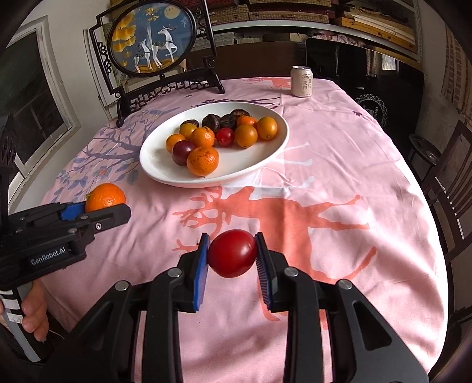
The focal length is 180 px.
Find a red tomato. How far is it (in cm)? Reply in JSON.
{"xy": [232, 252], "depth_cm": 10.0}
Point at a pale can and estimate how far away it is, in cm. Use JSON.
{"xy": [300, 75], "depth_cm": 39.2}
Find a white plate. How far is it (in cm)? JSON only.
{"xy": [238, 162], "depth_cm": 26.5}
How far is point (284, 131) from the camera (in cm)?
26.8
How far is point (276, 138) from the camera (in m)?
0.278
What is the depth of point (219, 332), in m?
0.125
